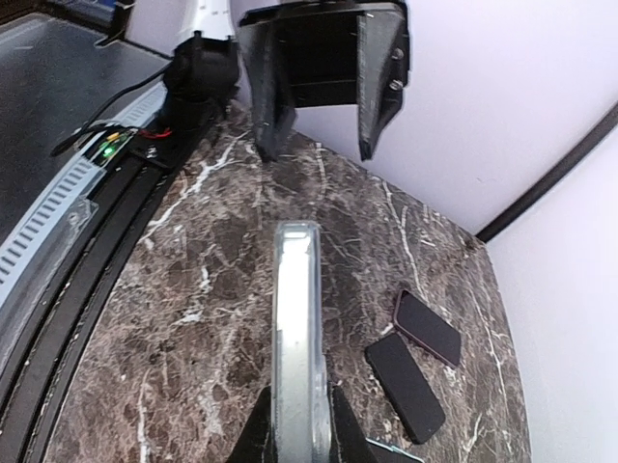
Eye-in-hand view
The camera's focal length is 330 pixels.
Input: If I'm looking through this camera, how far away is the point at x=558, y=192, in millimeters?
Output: Looking through the camera, the point at x=558, y=192 is about 632 millimeters away.
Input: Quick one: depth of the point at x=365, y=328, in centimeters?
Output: The distance from the camera to the point at x=365, y=328 is 40.8 centimeters.
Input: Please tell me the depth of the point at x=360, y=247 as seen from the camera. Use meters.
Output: Relative to the camera, the point at x=360, y=247 sits at a depth of 0.501 meters.
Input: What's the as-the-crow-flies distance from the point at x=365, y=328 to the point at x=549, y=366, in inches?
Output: Between the point at x=365, y=328 and the point at x=549, y=366, the distance is 17.7 inches.
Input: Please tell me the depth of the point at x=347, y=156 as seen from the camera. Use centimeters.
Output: The estimated depth of the point at x=347, y=156 from the camera is 68.6 centimeters.
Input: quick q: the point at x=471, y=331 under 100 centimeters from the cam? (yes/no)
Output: Yes.
